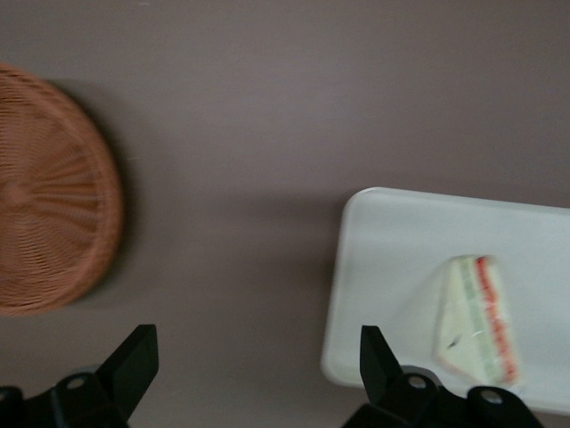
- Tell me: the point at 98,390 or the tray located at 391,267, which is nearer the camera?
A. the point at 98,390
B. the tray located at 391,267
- A. the point at 98,390
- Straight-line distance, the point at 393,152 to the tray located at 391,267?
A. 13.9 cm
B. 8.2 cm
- A. 13.9 cm
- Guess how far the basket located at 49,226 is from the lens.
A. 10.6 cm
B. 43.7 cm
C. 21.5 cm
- B. 43.7 cm
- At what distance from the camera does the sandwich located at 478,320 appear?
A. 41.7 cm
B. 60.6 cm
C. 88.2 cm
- A. 41.7 cm
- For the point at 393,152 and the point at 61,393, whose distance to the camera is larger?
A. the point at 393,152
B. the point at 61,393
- A. the point at 393,152
